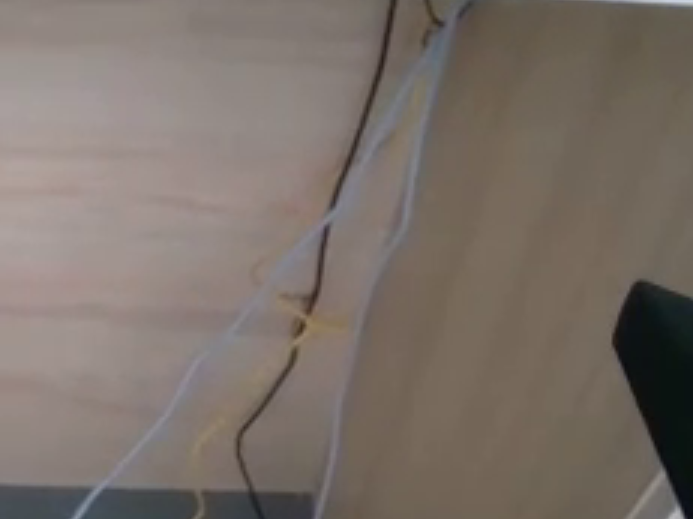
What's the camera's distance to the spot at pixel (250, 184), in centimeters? around 97.0 cm
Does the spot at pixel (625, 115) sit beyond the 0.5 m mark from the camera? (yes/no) yes
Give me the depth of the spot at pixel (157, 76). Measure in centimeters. around 88.0 cm
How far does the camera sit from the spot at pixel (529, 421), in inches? around 27.3 in
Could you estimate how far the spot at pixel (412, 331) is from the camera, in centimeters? around 93.8 cm
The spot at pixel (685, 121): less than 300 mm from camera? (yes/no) no
